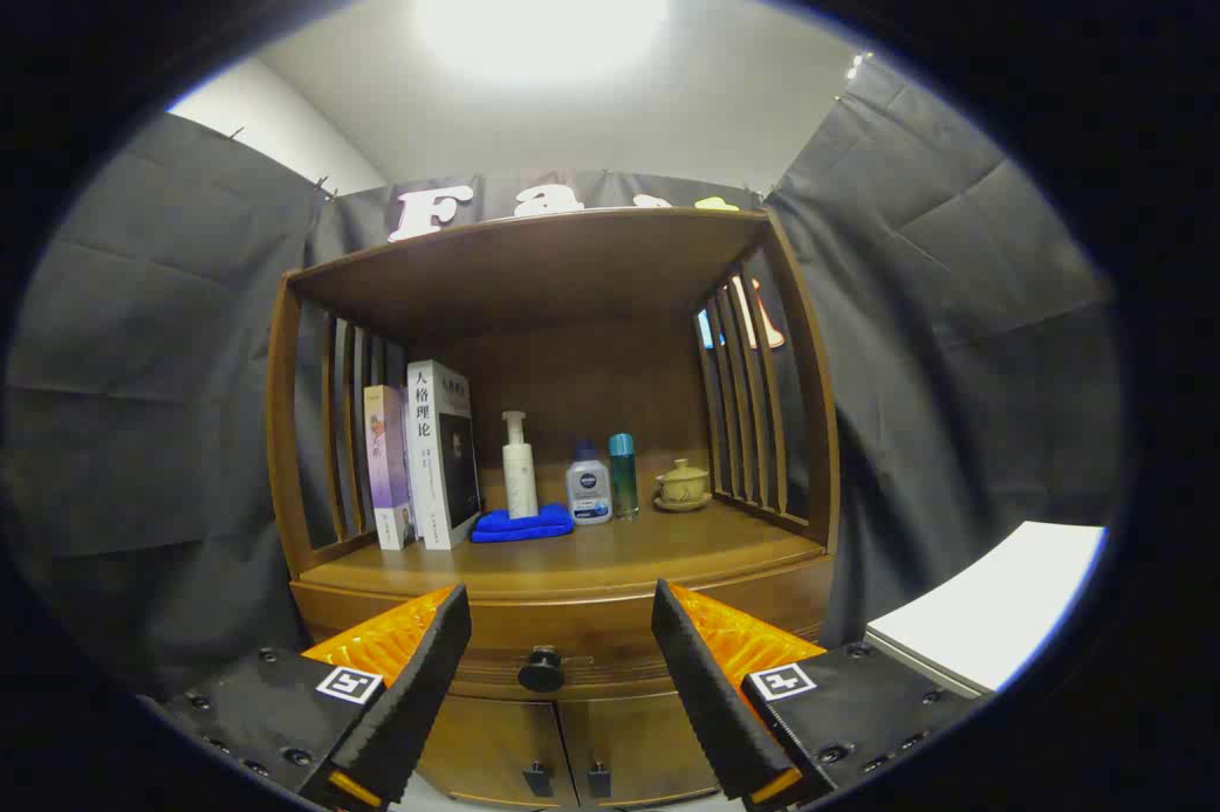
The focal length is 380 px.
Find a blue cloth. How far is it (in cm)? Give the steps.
Pixel: (497, 528)
Edges: (474, 529), (571, 518)
Size in pixels = √((571 - 474)² + (529 - 518)²) = 98 px
Real size ≈ 12.6 cm
Distance = focal length × real size / size in pixels = 380 × 12.6 / 98 = 48.9 cm
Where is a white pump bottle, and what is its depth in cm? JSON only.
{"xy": [518, 452], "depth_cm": 54.1}
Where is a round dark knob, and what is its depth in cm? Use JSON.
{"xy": [539, 676], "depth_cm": 24.9}
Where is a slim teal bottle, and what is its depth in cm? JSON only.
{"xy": [622, 446], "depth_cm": 53.9}
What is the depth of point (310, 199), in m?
0.924
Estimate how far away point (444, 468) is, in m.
0.459
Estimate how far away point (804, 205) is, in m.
1.111
